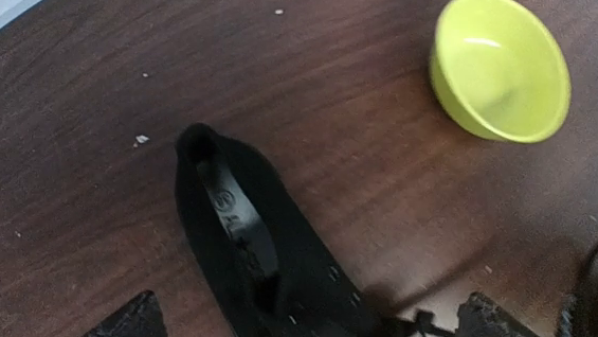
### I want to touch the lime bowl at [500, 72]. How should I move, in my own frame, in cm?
15.2 centimetres right; 2.6 centimetres up; 19.2 centimetres forward

